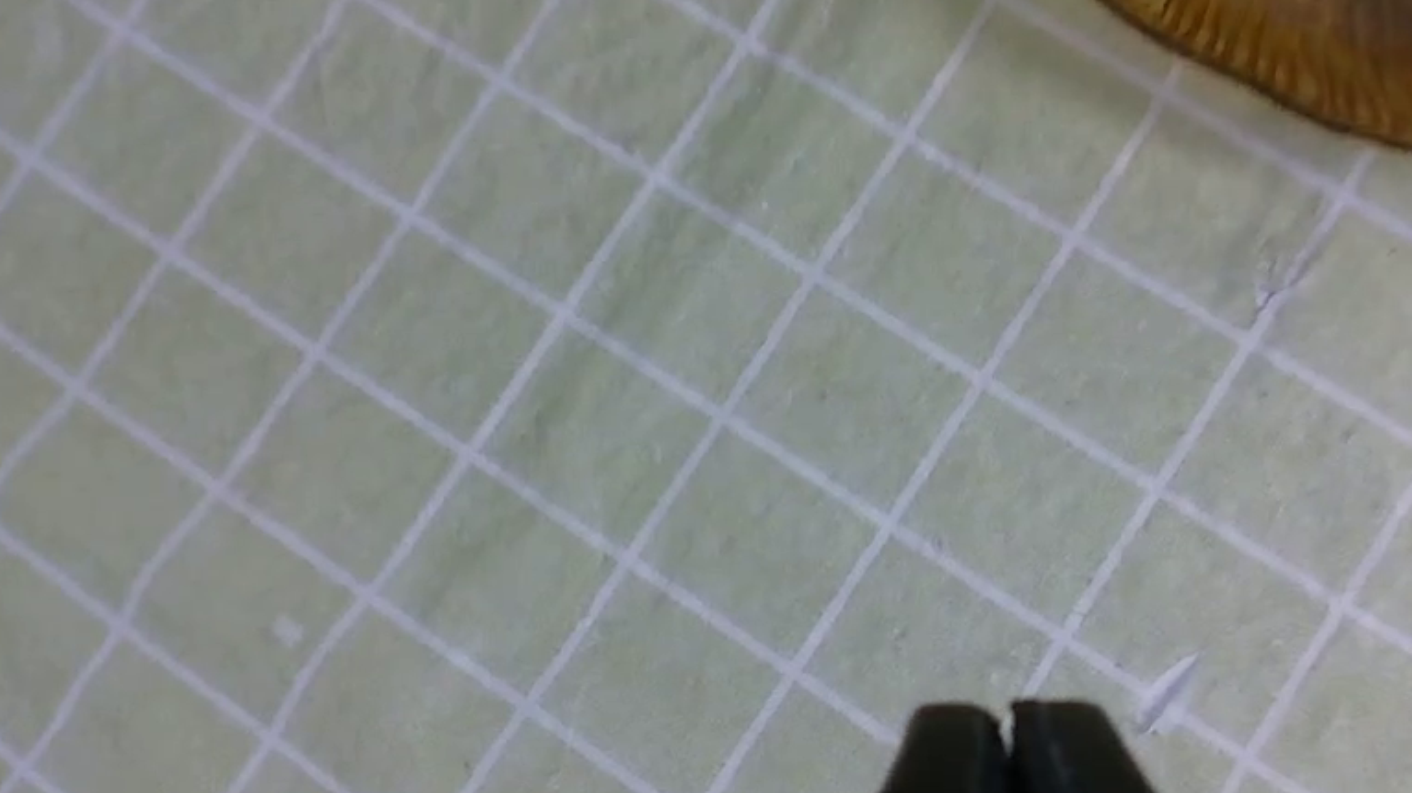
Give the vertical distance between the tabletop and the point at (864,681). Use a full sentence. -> Relative to the tabletop, the height of the point at (864,681) is 0.000 m.
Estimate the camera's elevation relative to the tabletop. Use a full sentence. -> The lens's height over the tabletop is 0.381 m.
